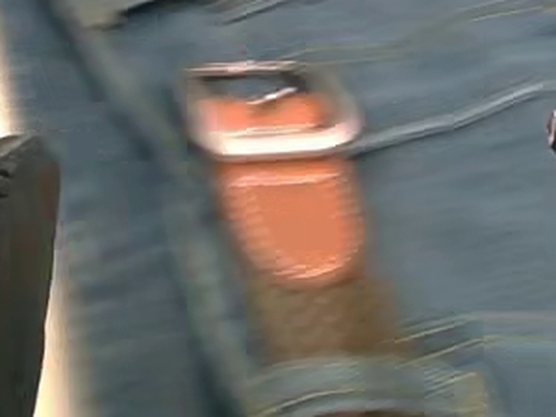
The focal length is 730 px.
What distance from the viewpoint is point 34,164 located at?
9.3 cm

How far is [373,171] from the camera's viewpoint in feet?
0.64

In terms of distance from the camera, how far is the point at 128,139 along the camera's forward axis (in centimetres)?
18.9

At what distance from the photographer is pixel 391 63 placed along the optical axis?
0.708ft

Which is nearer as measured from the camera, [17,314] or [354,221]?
[17,314]

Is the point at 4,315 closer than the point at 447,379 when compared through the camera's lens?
Yes

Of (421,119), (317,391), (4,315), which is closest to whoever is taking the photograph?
(4,315)

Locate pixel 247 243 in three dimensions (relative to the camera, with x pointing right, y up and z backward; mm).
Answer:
(-7, -8, -168)

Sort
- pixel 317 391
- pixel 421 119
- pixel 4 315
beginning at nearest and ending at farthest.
1. pixel 4 315
2. pixel 317 391
3. pixel 421 119

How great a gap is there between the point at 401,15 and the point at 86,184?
0.372 feet

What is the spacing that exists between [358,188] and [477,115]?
46 mm

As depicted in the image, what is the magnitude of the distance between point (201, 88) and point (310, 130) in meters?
0.03

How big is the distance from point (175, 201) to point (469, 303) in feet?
0.24

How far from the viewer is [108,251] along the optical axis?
0.17 meters

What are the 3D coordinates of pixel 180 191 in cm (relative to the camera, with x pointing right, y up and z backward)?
(-2.4, 0.4, -17.9)

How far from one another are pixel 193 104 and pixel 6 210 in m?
0.11

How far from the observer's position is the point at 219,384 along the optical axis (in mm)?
154

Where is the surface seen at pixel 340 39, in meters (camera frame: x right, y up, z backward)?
(0.019, 0.052, -0.219)

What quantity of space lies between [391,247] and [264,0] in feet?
0.30

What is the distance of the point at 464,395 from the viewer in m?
0.16

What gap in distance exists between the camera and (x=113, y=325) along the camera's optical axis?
0.528 ft

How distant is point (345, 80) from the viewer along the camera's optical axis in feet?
0.69
